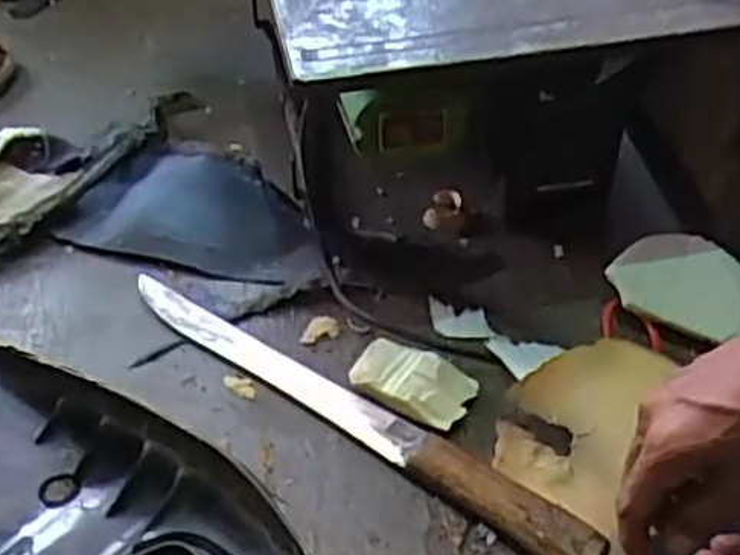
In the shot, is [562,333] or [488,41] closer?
[488,41]

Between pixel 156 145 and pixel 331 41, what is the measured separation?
324 millimetres

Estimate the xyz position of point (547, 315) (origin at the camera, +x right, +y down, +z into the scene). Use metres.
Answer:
(0.147, 0.032, 0.743)

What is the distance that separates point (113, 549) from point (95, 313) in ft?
0.892

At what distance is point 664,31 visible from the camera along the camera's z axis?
58.8 cm

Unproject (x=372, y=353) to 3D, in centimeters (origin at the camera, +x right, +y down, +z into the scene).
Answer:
(0.2, 5.7, 67.8)

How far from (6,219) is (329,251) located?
280 millimetres

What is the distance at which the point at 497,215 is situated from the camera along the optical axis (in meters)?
0.819

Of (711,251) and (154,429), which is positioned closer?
(154,429)

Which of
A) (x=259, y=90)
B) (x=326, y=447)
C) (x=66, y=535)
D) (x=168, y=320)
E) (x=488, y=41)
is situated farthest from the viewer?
(x=259, y=90)

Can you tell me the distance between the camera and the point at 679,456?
45.5cm

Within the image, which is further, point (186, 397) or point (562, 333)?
point (562, 333)

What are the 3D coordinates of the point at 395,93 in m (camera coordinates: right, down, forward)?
(0.016, -0.119, 0.584)

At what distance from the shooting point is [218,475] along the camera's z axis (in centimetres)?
49.9

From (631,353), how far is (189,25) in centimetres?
60.8

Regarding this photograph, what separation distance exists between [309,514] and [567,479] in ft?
0.574

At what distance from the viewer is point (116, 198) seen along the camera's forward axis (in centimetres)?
81.3

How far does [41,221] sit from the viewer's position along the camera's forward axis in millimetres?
795

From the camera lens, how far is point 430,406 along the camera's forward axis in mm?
642

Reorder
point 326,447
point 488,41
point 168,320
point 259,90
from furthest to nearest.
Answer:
1. point 259,90
2. point 168,320
3. point 326,447
4. point 488,41

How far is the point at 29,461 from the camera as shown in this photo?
55.6cm

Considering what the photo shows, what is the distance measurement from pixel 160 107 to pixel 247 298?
24.8cm

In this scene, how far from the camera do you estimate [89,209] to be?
0.811 m
